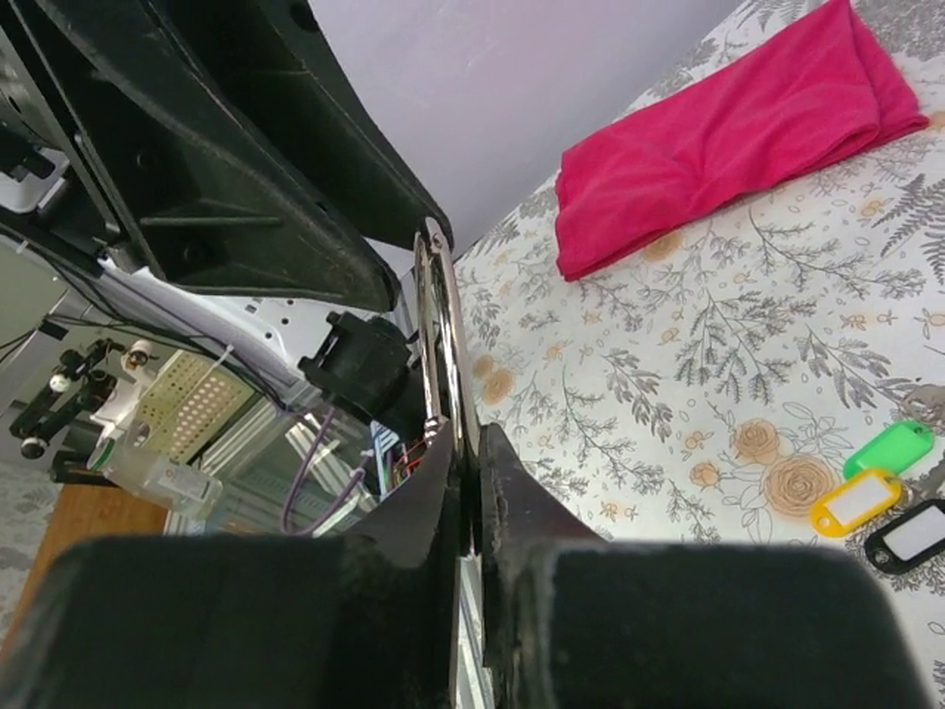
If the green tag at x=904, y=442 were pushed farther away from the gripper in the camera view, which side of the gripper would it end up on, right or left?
right

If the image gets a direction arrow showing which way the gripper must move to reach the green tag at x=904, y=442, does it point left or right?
right

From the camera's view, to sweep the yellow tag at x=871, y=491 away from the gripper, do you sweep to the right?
yes

